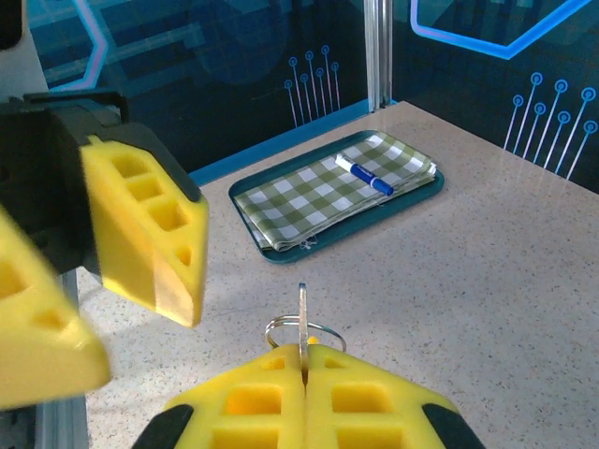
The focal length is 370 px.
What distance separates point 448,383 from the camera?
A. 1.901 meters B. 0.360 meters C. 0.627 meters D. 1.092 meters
B.
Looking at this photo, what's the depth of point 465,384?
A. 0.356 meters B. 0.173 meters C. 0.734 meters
A.
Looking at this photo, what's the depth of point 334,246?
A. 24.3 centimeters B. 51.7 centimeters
B.
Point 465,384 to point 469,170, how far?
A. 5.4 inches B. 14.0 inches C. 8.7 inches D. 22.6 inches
B.
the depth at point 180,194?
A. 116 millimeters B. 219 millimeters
A.
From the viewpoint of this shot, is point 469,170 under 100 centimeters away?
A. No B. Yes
B.
